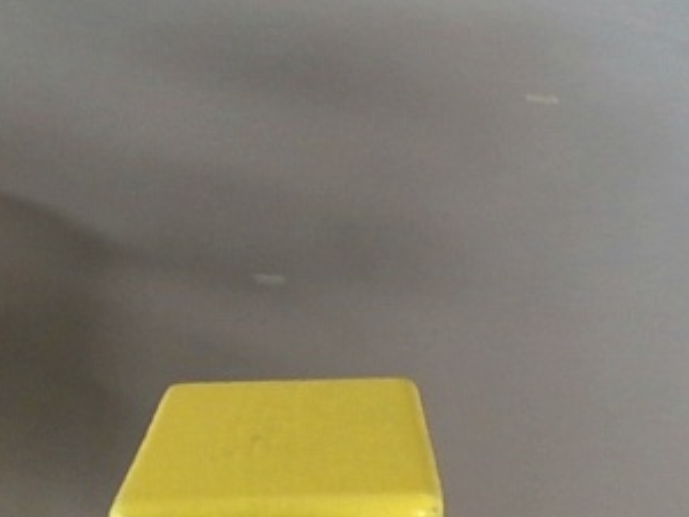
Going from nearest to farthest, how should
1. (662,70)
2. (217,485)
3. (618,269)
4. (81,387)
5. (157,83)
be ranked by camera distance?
(217,485) → (662,70) → (618,269) → (157,83) → (81,387)

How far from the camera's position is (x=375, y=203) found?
0.408 meters

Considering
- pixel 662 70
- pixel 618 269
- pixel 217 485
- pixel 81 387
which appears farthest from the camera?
pixel 81 387

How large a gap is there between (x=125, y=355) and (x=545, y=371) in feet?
0.699

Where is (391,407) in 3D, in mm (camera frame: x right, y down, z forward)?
(9, 28, 164)

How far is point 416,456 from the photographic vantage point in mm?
144

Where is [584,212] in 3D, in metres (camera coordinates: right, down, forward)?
(0.104, -0.020, 0.386)

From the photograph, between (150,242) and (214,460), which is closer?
(214,460)

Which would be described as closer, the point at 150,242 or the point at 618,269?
the point at 618,269

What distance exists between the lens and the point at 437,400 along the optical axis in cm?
42.4

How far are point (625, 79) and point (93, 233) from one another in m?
0.263

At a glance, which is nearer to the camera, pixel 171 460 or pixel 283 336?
pixel 171 460

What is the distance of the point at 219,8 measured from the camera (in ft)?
1.328

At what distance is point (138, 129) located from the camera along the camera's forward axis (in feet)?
1.407

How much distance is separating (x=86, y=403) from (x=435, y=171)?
227 millimetres

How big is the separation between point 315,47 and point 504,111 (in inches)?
3.47

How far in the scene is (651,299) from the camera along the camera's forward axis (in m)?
0.388

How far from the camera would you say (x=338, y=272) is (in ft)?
1.381

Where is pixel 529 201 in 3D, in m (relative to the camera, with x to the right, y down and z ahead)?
(0.081, -0.025, 0.391)

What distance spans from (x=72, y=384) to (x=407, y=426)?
0.356 meters

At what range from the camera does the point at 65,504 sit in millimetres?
495

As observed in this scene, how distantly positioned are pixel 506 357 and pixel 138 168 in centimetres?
19.8

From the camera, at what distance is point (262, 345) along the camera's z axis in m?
0.440
